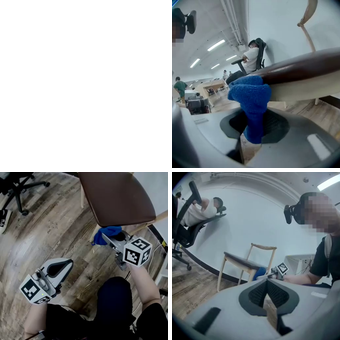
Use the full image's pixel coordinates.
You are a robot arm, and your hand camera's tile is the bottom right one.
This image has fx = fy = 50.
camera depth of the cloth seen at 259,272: 26.7 centimeters
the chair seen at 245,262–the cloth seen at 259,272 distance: 9.6 centimeters
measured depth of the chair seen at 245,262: 27.4 centimeters
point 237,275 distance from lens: 74.4 centimeters
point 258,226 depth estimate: 85.6 centimeters
